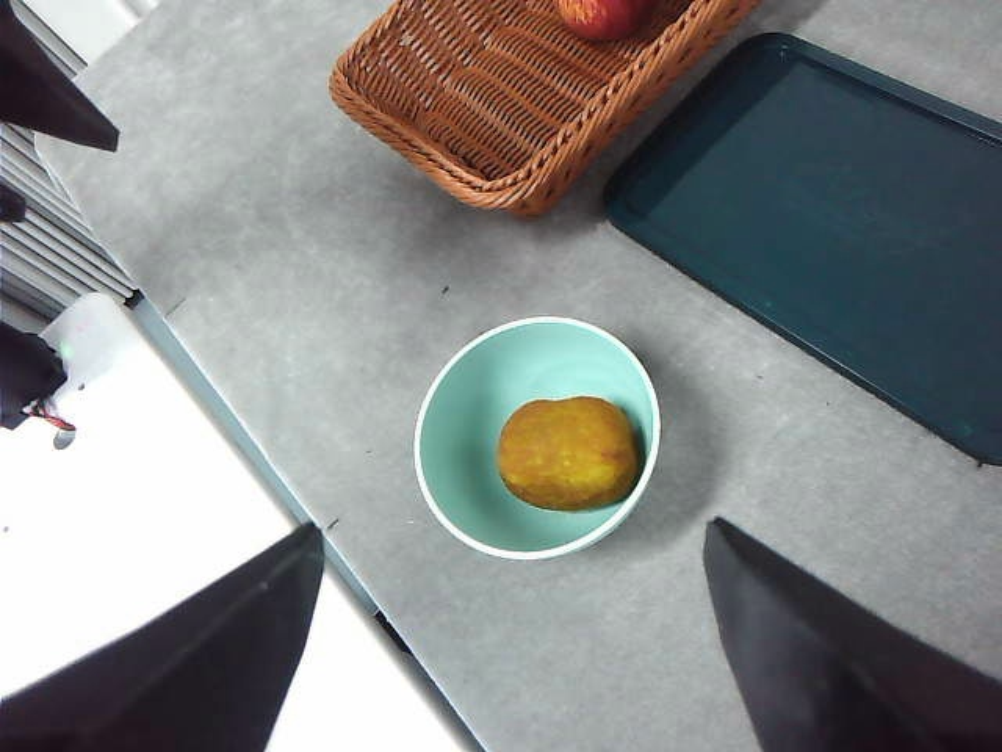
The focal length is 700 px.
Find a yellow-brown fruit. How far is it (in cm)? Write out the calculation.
Location: (567, 451)
Edges: (569, 398), (569, 511)
Span in the image = 511 - 398 = 113 px
Actual span ≈ 5.5 cm
Distance from the camera = focal length · actual span / span in the image = 700 · 5.5 / 113 = 34.1 cm
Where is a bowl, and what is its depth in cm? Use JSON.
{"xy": [467, 425], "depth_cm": 37.5}
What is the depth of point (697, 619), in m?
0.330
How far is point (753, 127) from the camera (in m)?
0.424
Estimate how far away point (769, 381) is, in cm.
36.4
